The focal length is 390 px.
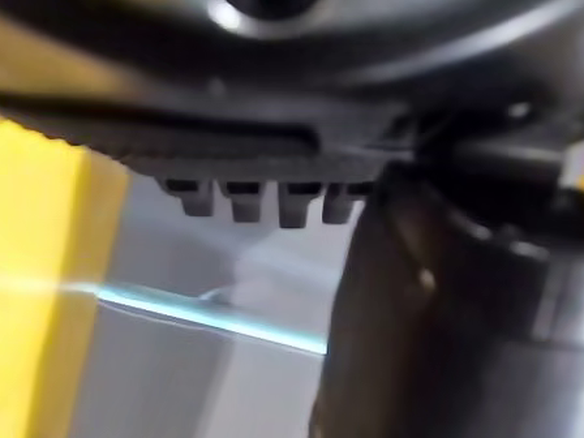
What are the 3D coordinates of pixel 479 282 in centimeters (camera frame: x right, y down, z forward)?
(2.3, 0.8, 4.8)

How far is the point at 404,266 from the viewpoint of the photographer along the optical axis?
0.180 ft

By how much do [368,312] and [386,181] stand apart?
21 mm

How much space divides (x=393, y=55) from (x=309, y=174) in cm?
3.3

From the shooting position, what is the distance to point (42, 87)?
2.02 inches

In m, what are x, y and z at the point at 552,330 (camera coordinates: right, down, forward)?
(0.030, 0.013, 0.046)

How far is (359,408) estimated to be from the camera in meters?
0.060

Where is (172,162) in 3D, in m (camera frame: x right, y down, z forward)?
(-0.022, -0.010, 0.071)

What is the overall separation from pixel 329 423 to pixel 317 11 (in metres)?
0.063

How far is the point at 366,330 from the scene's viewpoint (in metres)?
0.060

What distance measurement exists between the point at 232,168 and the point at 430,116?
0.117 feet

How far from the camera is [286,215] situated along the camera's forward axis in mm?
121

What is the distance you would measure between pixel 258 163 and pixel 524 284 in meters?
0.044

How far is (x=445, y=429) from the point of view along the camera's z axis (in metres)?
0.049

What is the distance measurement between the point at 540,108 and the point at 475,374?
36 mm

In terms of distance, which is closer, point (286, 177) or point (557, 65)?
point (557, 65)

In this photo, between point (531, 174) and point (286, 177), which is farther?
point (286, 177)

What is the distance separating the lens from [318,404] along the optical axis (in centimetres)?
7.2

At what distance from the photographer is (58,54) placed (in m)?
0.048

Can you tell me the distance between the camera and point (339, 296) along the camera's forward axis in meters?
0.071
